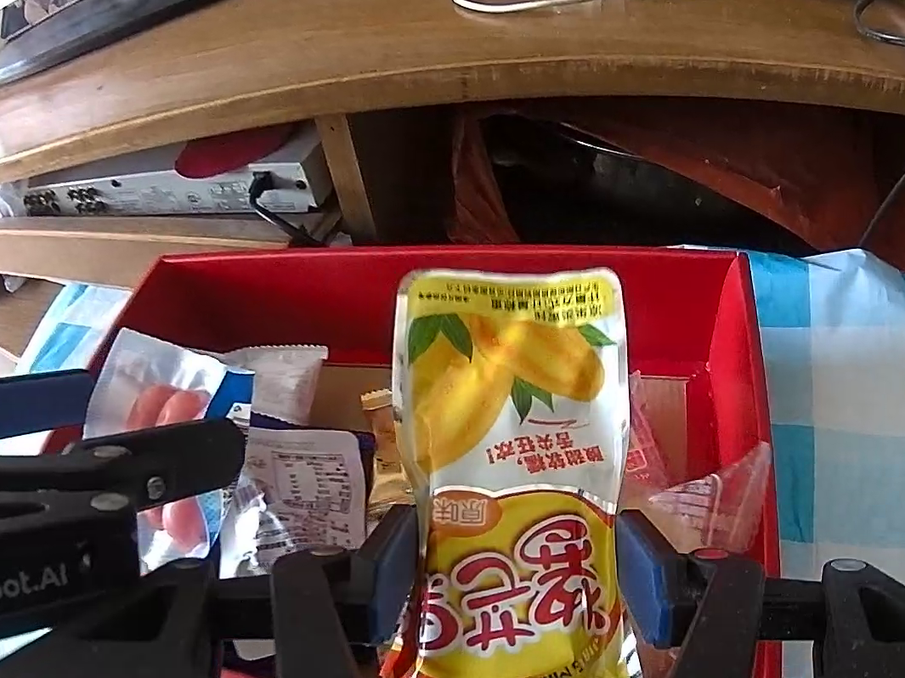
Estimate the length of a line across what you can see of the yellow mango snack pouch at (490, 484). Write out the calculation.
True span ≈ 4.9 cm
Endpoints: (411, 484), (622, 484)
Apparent span = 622 − 411 = 211 px
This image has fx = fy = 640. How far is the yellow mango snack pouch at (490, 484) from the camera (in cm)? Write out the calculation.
Depth = focal length × true span / apparent span = 640 × 4.9 / 211 = 14.9 cm
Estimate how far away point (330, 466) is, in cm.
23.7
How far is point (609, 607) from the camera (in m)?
0.133
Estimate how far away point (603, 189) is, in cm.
38.0
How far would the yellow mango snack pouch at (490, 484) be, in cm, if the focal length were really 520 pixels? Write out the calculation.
Depth = focal length × true span / apparent span = 520 × 4.9 / 211 = 12.1 cm
